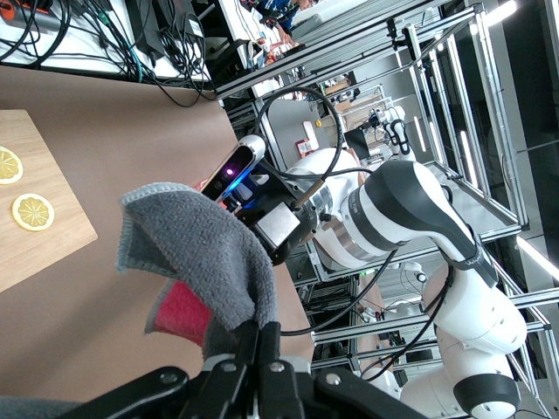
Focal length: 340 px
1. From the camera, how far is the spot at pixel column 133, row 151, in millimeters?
814 millimeters
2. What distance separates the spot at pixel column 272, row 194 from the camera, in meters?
0.336 meters
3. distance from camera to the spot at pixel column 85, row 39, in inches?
30.4 inches
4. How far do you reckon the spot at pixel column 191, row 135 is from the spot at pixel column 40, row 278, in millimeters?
692 millimeters
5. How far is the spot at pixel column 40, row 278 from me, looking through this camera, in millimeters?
519 millimeters
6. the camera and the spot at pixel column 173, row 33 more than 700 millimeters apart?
Yep
